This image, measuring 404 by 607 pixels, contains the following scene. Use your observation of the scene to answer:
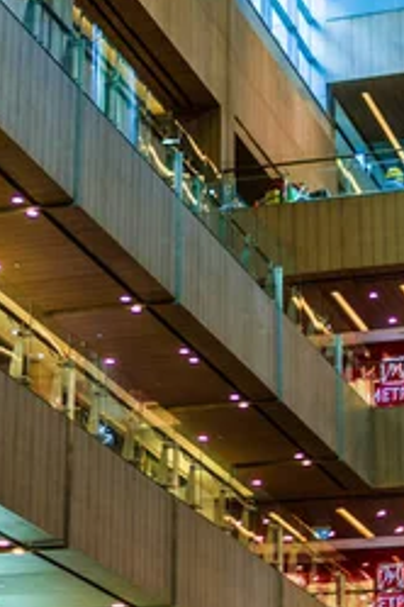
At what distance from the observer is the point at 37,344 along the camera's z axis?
22.0 m

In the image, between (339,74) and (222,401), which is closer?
(222,401)

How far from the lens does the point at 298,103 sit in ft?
135

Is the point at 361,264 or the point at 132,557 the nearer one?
the point at 132,557

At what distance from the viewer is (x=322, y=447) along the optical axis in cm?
3301

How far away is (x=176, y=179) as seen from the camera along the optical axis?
1079 inches

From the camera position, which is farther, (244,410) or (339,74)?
(339,74)

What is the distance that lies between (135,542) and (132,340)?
468 centimetres

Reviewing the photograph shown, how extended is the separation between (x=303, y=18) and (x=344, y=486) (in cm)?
1357

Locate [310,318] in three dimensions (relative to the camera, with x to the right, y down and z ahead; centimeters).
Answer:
(194, 26, 3375)

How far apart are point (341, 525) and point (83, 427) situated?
631 inches

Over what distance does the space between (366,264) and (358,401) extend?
8.34 feet

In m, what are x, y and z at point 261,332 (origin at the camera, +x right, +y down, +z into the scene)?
(0.95, 0.46, 30.01)

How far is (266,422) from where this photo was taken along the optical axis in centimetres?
3179

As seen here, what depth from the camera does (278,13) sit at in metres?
42.6

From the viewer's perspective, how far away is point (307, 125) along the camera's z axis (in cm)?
4162

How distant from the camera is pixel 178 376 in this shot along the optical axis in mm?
29814

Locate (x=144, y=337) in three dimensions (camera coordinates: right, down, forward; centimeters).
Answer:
(-86, 51, 2804)

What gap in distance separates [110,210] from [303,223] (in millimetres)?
11392

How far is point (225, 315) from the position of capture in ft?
93.3

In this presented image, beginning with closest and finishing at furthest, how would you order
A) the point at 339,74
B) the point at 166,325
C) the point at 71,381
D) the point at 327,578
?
the point at 71,381
the point at 166,325
the point at 327,578
the point at 339,74

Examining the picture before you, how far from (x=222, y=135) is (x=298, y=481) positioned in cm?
666

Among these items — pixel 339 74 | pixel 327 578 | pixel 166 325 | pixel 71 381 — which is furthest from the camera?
pixel 339 74
